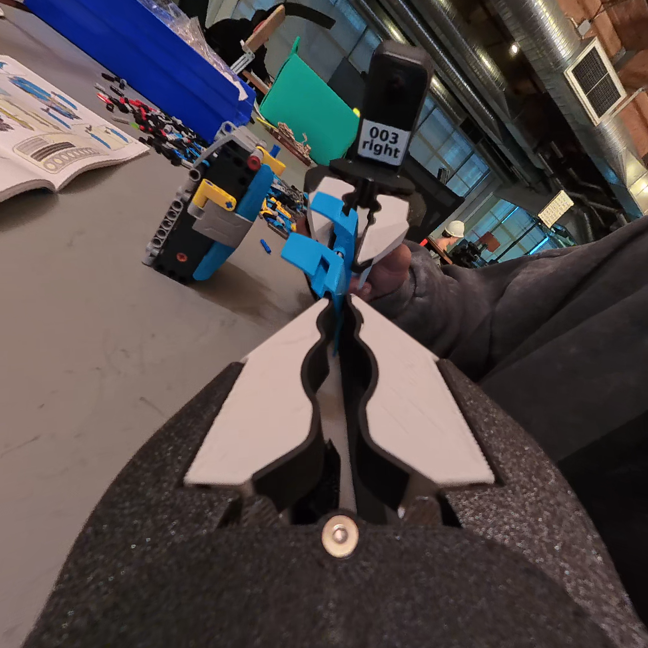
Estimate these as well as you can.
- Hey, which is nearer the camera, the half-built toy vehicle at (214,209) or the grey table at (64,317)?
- The grey table.
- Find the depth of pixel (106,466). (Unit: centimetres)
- 13.9 cm.
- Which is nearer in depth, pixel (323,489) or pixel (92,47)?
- Pixel (323,489).
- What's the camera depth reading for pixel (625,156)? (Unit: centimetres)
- 335.5 cm.
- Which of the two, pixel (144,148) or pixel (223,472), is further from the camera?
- Pixel (144,148).
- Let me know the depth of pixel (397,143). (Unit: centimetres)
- 26.2 cm.
